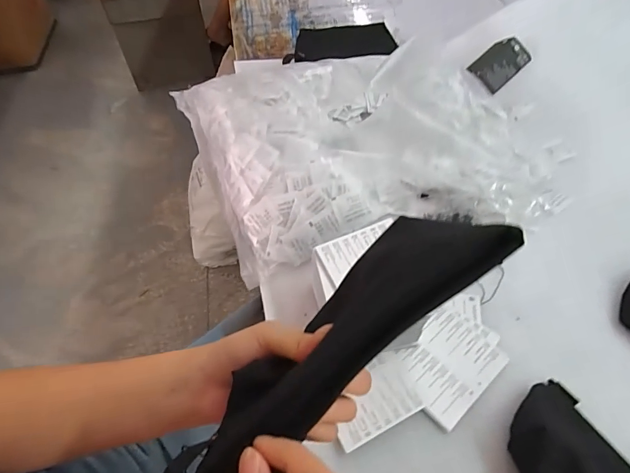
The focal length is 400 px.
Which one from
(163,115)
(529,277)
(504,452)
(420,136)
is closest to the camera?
(504,452)

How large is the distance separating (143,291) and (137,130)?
1027 millimetres

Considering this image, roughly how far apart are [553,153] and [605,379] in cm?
32.7

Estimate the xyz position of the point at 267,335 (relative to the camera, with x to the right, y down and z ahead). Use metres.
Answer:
(-0.030, 0.062, 0.248)

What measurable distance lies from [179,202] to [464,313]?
1.308 metres

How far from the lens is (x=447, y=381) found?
0.390 meters

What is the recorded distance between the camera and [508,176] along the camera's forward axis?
0.528m

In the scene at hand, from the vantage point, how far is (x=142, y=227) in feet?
4.883

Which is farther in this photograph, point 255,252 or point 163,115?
point 163,115

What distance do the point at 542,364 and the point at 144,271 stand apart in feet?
4.075

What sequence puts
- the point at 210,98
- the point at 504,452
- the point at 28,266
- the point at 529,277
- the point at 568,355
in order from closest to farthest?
the point at 504,452, the point at 568,355, the point at 529,277, the point at 210,98, the point at 28,266

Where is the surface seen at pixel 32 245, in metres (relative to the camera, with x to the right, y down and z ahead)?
(-1.062, 0.033, 1.487)

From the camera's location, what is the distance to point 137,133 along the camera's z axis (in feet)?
6.502

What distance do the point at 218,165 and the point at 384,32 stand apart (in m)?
0.446

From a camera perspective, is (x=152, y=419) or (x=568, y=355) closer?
(x=152, y=419)

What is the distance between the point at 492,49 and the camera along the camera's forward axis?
27.58 inches

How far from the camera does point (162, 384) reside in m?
0.272

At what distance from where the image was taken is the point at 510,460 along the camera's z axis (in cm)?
34.9

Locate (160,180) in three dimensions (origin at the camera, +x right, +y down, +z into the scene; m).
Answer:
(-0.618, -0.224, 1.582)

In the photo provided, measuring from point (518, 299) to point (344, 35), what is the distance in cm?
57.8

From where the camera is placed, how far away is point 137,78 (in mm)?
1962

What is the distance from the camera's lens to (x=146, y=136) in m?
1.948

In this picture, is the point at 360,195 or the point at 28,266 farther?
the point at 28,266
